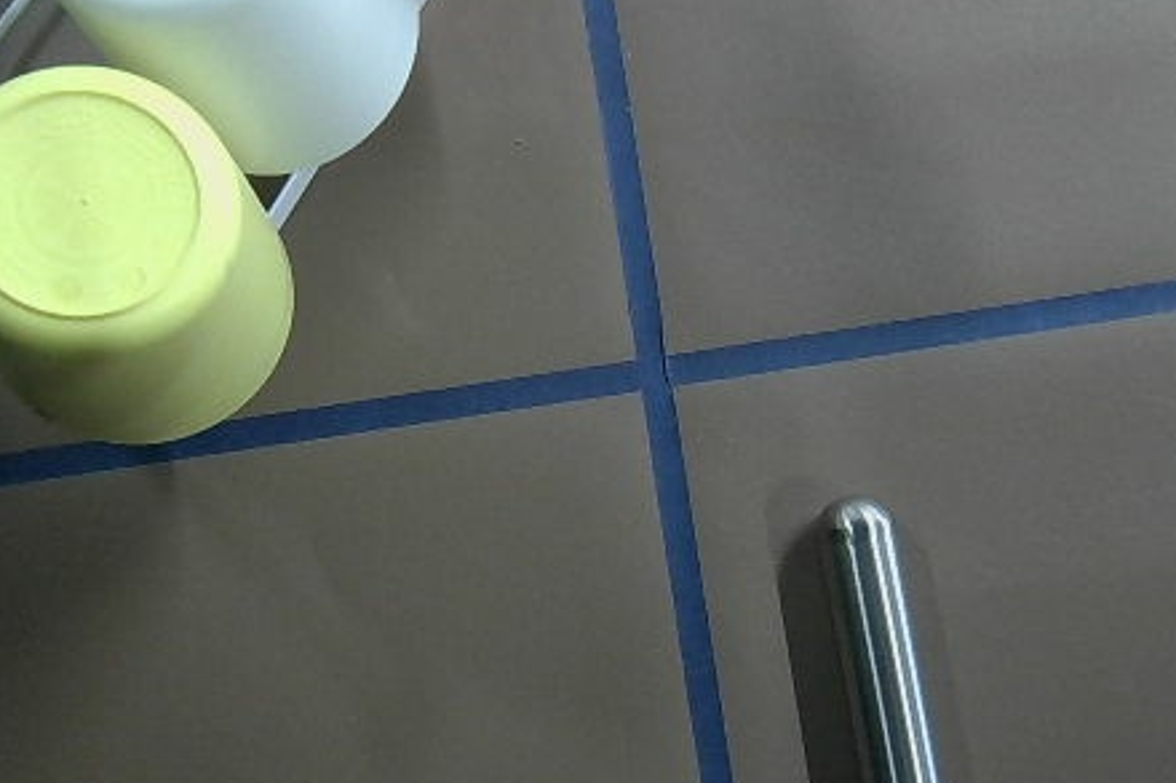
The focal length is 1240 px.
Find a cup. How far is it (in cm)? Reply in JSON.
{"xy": [108, 249], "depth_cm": 23.3}
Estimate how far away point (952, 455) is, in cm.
38.5
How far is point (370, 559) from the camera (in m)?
0.384
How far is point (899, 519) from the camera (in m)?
0.384
